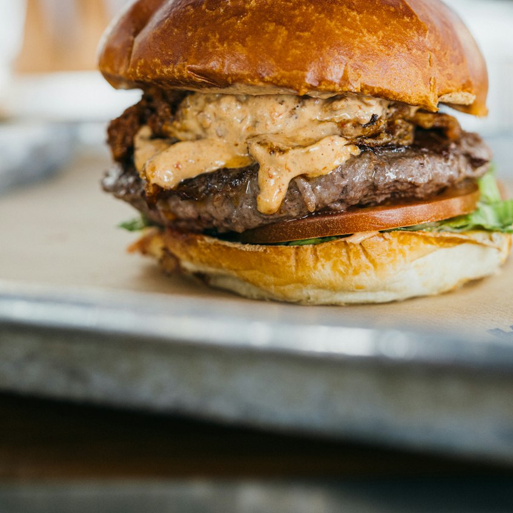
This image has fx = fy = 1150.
object length the beef patty = 4.3 inches.
real length of the bottom bun near column 332, row 264 = 4.1 inches.
the hamburger z-depth = 12.4 inches.
